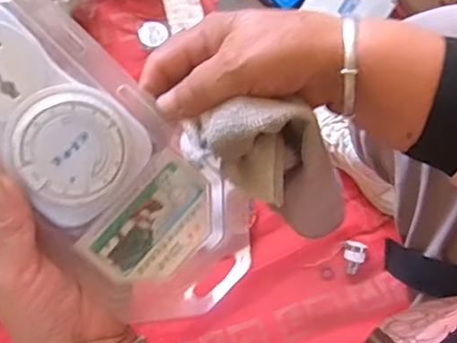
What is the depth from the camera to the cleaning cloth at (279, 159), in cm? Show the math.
Edges: (203, 114), (343, 220)
Actual span across the view ≈ 11.8 cm
Span in pixels = sqrt((343 - 203)^2 + (220 - 114)^2) = 176 px
Focal length ≈ 550 px
Distance from the camera = focal length * actual span / span in pixels = 550 * 11.8 / 176 = 36.9 cm
